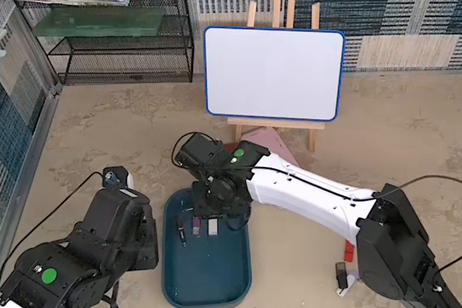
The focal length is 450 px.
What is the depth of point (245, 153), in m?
0.682
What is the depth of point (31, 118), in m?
1.180
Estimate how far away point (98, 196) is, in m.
0.525
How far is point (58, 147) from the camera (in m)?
1.098
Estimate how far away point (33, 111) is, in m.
1.185
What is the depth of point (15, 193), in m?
1.074
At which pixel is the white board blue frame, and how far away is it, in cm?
(306, 82), 97.5 cm
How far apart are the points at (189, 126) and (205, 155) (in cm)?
41.8
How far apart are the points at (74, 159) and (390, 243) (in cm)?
77.4
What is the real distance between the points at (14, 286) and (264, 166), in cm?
34.3
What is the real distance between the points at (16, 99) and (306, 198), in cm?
82.3
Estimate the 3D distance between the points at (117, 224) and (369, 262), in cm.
30.8
